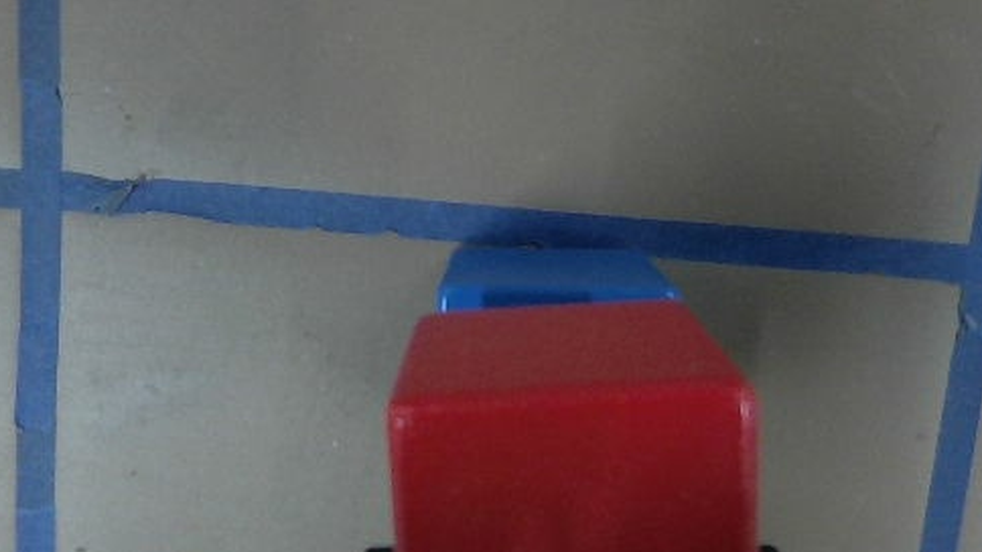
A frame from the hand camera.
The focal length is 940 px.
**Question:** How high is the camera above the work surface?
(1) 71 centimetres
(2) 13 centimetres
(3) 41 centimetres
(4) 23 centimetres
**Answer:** 4

